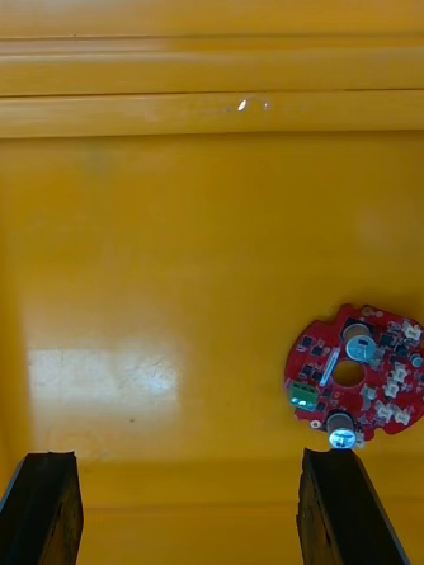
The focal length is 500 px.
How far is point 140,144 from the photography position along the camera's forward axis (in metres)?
0.248

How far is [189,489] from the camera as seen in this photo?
1.168 feet

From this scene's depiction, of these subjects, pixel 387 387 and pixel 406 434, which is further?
pixel 406 434

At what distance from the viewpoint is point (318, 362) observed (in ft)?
0.999

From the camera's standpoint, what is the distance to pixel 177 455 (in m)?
0.342

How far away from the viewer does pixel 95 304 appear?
0.289 m

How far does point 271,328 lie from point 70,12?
20.1 centimetres

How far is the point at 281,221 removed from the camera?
27.1 cm

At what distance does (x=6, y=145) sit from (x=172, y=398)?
0.179 metres

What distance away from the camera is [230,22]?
0.224 metres

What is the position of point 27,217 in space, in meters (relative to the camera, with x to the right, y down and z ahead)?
(-0.099, -0.035, 0.263)

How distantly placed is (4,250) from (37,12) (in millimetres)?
125

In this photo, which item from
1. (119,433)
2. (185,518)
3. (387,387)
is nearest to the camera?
(387,387)

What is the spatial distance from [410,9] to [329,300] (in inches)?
6.18

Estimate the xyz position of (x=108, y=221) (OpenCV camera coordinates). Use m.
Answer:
(-0.056, -0.033, 0.266)

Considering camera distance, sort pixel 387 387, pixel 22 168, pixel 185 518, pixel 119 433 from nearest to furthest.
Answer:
pixel 22 168, pixel 387 387, pixel 119 433, pixel 185 518

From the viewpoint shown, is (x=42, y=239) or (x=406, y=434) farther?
(x=406, y=434)

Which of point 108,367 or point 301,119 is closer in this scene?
point 301,119

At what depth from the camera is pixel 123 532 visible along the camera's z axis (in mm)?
350

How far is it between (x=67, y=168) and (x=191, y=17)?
97 mm

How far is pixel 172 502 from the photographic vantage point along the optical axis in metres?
0.361

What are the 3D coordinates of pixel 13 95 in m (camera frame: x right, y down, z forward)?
(-0.073, -0.069, 0.175)

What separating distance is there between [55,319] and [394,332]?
0.644 feet
